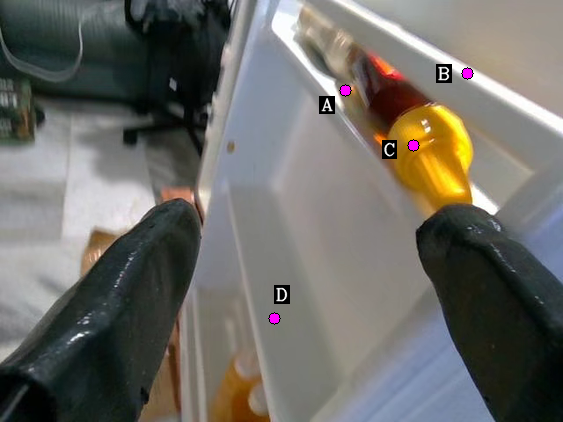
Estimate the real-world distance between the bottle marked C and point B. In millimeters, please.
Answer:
roughly 36 mm
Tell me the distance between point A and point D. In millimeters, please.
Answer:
roughly 213 mm
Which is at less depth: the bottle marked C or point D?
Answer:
the bottle marked C
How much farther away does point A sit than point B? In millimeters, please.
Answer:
roughly 117 mm
